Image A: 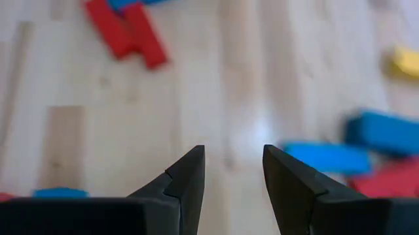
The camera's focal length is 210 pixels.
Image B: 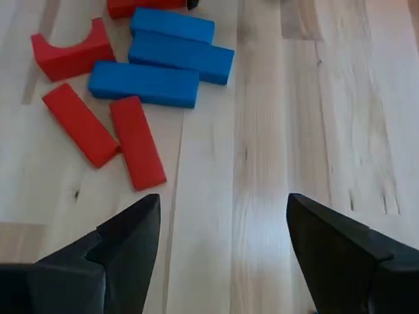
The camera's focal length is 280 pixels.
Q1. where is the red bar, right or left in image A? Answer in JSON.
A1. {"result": "left"}

